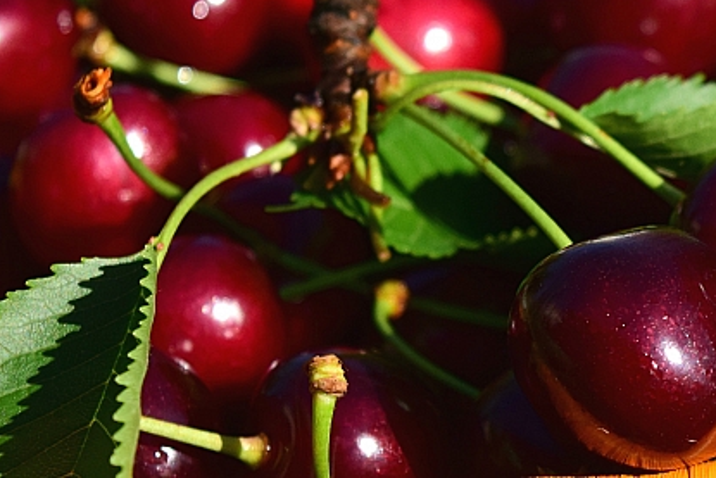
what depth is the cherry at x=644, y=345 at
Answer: Approx. 15 cm
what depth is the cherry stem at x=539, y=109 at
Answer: Approx. 18 cm
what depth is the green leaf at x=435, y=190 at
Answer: Approx. 19 cm
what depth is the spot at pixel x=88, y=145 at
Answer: Approx. 19 cm
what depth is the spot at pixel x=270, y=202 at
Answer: Approx. 19 cm
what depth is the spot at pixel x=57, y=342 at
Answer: Approx. 16 cm
